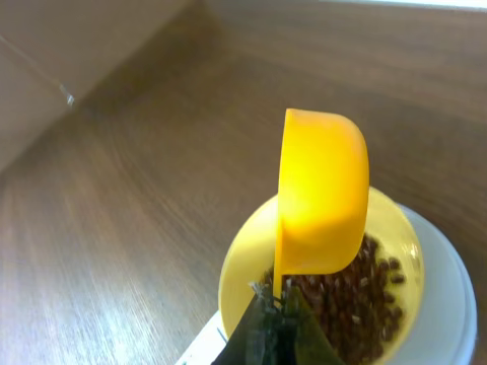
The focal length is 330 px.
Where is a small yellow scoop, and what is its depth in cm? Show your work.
Position in the image: (323, 192)
Edge pixels: (278, 202), (366, 207)
Span in pixels = √((366 − 278)² + (207 − 202)²) = 88 px
Physical span ≈ 2.8 cm
Distance = focal length × physical span ÷ span in pixels = 330 × 2.8 ÷ 88 = 10.5 cm
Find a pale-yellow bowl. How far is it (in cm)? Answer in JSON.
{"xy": [251, 252], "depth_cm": 22.2}
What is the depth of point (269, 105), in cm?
43.4
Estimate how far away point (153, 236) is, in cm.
38.6
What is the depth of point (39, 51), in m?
0.691
